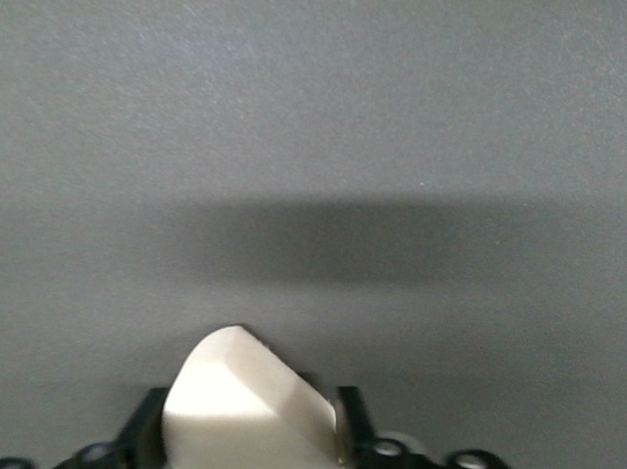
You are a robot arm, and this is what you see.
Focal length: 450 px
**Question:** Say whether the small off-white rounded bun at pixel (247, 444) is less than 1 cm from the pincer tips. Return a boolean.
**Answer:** False

